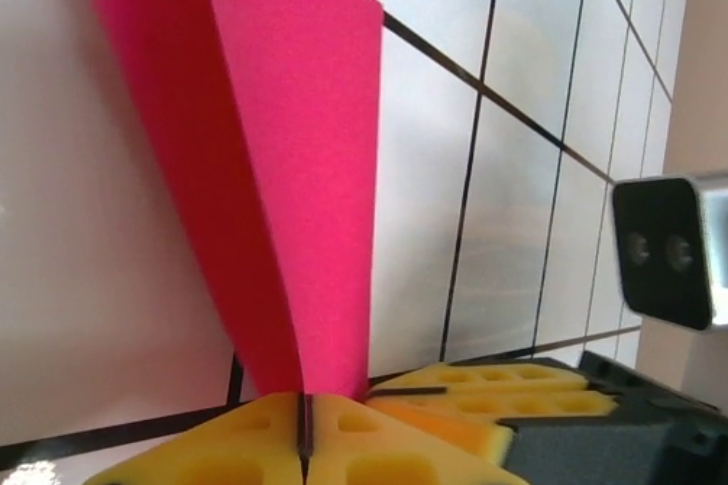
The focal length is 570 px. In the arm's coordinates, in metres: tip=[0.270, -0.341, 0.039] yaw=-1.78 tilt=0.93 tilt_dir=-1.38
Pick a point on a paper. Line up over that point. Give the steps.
Paper: at (249, 60)
Going straight down, the gripper lands at: (186, 375)
Error right in the image: about 0.013 m
Error up in the image: about 0.061 m
Image right, in the arm's axes = (cos(yaw), sin(yaw)) = (cos(-1.78), sin(-1.78)) = (-0.208, -0.978)
Image up, in the arm's axes = (-sin(yaw), cos(yaw)) = (0.978, -0.208)
Move = error right * image right + error up * image up = 0.013 * (-0.208, -0.978) + 0.061 * (0.978, -0.208) = (0.057, -0.025) m
Target = tip + move = (0.270, -0.341) + (0.057, -0.025) = (0.327, -0.366) m
Length of the move = sqrt(0.057^2 + (-0.025)^2) = 0.062 m
Lined up before moving (within 0.02 m)? 0.062 >= 0.02, so no
